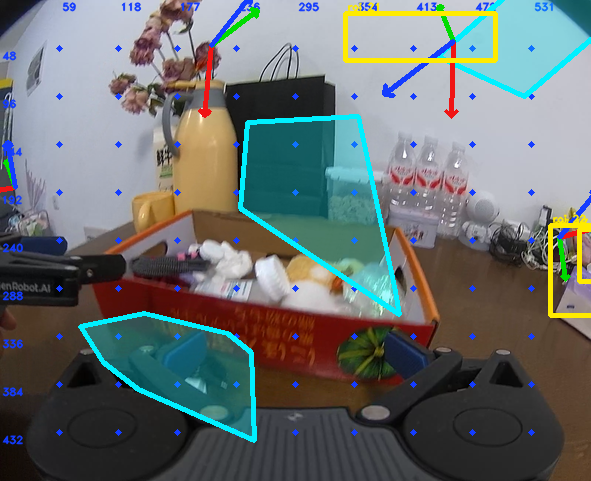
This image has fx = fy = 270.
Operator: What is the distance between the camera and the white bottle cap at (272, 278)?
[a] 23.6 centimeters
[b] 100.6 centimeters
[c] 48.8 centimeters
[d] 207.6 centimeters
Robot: a
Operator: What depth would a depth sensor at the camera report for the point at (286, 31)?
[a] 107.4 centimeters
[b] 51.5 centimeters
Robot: b
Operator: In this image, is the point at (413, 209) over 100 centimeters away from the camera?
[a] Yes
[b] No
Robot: b
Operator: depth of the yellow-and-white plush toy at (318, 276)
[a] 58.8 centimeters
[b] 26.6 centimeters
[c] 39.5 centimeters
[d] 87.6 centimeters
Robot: b
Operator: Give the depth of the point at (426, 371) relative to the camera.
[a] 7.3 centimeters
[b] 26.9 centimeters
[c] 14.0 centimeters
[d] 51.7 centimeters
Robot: a
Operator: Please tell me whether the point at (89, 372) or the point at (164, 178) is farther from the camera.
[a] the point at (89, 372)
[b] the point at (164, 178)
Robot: b
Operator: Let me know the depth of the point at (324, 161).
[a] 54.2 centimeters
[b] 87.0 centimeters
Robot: a
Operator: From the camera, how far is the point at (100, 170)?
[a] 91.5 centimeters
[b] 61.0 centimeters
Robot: a
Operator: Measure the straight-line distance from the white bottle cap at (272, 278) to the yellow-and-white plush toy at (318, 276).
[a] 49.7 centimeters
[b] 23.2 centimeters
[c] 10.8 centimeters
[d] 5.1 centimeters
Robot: d
